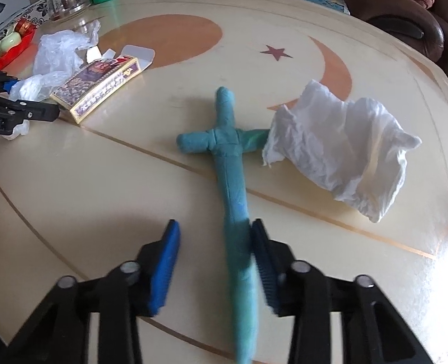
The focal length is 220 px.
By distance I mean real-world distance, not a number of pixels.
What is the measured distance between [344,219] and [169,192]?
121 millimetres

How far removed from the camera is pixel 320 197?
14.3 cm

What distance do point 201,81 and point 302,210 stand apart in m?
0.15

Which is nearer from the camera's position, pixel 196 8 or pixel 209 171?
pixel 209 171

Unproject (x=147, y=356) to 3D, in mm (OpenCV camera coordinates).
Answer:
(-43, 102, 92)

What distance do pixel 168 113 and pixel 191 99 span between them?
0.03 meters

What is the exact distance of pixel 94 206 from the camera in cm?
13.5

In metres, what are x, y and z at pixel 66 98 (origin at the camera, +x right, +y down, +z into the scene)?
(-0.152, -0.080, 0.162)

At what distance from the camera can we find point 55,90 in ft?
0.56

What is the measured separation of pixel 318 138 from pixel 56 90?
253 millimetres

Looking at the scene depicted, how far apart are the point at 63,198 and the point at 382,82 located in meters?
0.38

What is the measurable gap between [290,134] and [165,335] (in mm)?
142

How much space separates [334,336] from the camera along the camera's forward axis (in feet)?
0.32

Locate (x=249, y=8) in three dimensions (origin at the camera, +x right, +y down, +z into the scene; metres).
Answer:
(0.051, -0.331, 0.324)

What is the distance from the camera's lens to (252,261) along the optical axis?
0.11 m

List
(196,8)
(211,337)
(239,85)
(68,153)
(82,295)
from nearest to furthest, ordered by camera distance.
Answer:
(82,295) < (211,337) < (68,153) < (239,85) < (196,8)

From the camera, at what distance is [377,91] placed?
210 mm

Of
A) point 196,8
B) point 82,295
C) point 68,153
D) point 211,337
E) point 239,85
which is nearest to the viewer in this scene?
point 82,295

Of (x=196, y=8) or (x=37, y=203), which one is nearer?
(x=37, y=203)

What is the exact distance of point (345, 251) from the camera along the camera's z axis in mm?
125

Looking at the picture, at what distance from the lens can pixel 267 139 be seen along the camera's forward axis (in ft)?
0.45

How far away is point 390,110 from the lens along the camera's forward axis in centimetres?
19.5

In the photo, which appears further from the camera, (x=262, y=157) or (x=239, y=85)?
(x=239, y=85)
